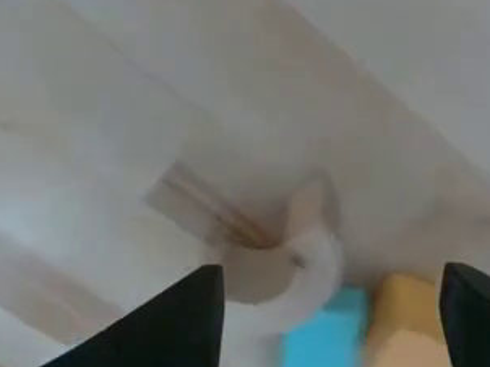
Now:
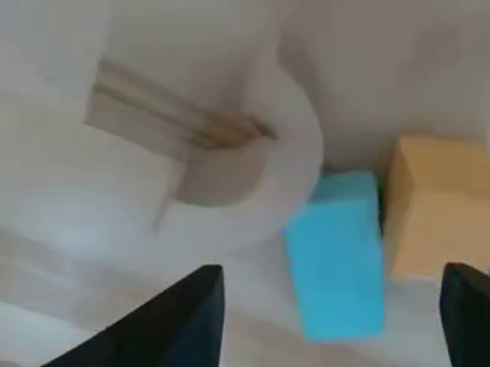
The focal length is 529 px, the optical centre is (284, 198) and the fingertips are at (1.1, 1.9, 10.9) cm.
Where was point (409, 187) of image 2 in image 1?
[393, 315]
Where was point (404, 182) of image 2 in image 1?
[389, 309]
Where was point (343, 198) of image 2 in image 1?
[338, 311]
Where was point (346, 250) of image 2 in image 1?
[331, 350]
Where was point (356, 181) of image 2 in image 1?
[351, 297]
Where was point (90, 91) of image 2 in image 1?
[158, 182]
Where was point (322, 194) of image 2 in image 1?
[325, 307]
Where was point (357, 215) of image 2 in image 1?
[347, 325]
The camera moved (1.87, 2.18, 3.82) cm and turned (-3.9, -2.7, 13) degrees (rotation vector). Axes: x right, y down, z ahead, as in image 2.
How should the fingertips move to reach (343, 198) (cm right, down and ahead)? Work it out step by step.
Match in image 1: (338, 311)
Lens distortion: small
Corrected for the turn = (338, 311) rotated by (3.9, 2.7, -13) degrees = (382, 257)
Shift in y = 257 − 198 = 59 px
Pixels from centre = 257 − 198 = 59 px
Depth = (focal length × move down − pixels from centre × move ahead) / shift = (529 × 2.18 − 59 × 3.82) / 59 = (1153.22 − 225.38) / 59 = 927.84 / 59 = 15.7 cm
Right of the camera = (x − centre x) × depth / focal length = (343 − 284) × 15.7 / 529 = 1.8 cm
Down from the camera = (y − centre y) × depth / focal length = (198 − 198) × 15.7 / 529 = 0.0 cm
Offset = (right, down, depth) − fingertips = (1.8, 0.0, 15.7) − (1.1, 1.9, 10.9) = (0.7, -1.9, 4.8) cm
Would closing now pinch that exact spot? no
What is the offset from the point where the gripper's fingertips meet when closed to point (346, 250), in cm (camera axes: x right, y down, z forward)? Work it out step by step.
Match in image 1: (331, 350)
Lens distortion: small
Corrected for the turn = (331, 350) rotated by (3.9, 2.7, -13) degrees = (384, 296)
Shift in y = 296 − 250 = 46 px
Pixels from centre = 296 − 198 = 98 px
Depth = (focal length × move down − pixels from centre × move ahead) / shift = (529 × 2.18 − 98 × 3.82) / 46 = (1153.22 − 374.36) / 46 = 778.86 / 46 = 16.9 cm
Right of the camera = (x − centre x) × depth / focal length = (346 − 284) × 16.9 / 529 = 2.0 cm
Down from the camera = (y − centre y) × depth / focal length = (250 − 198) × 16.9 / 529 = 1.7 cm
Offset = (right, down, depth) − fingertips = (2.0, 1.7, 16.9) − (1.1, 1.9, 10.9) = (0.9, -0.2, 6.0) cm
Would closing now pinch that exact spot? no
